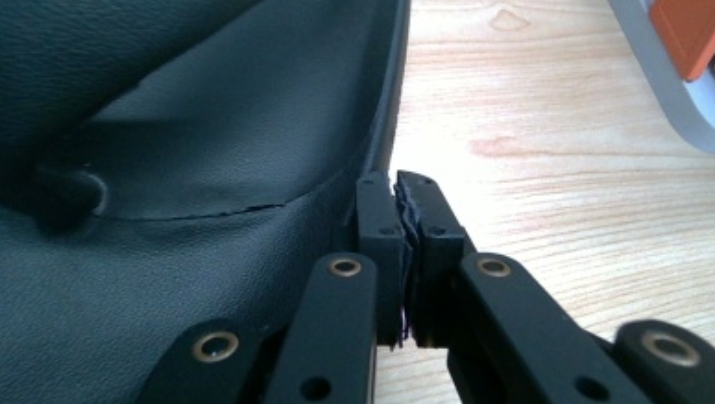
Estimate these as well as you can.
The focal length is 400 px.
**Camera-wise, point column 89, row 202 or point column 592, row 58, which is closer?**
Point column 89, row 202

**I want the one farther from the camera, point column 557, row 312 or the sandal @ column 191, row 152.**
The sandal @ column 191, row 152

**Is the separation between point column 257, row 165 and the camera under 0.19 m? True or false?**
True

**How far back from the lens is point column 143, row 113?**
0.103 m

